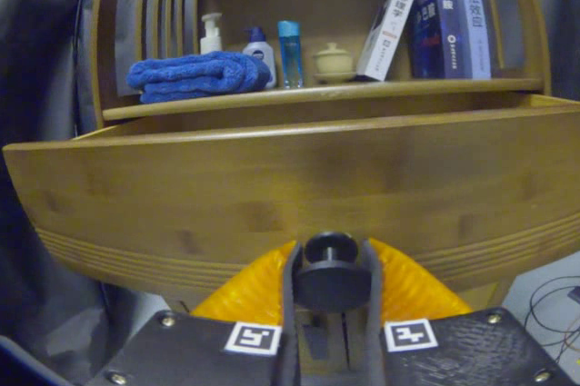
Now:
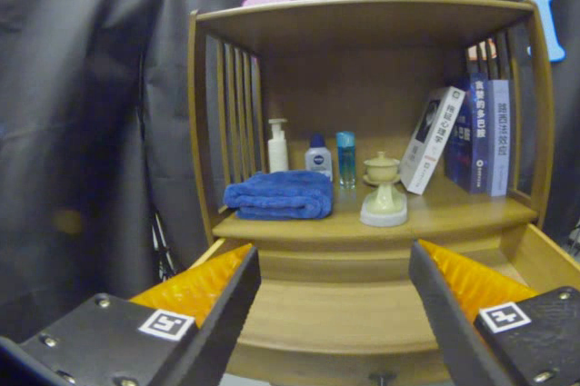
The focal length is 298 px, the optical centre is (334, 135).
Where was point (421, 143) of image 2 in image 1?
[379, 27]
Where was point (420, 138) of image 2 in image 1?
[378, 24]
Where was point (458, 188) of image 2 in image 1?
[430, 81]
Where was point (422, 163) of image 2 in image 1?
[380, 41]
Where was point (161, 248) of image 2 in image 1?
hidden
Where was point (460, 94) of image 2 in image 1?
out of view
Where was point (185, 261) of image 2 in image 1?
hidden
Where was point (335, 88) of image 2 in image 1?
out of view
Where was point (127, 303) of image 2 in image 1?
on the gripper
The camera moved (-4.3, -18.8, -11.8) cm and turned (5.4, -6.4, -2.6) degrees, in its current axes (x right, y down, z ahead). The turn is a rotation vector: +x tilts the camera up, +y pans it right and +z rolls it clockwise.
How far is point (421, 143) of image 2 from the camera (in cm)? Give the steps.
In image 1: (379, 27)
Lens distortion: too large to triangulate
Estimated depth ≈ 62.8 cm
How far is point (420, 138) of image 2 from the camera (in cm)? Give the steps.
In image 1: (378, 24)
Lens distortion: too large to triangulate
Estimated depth ≈ 65.6 cm
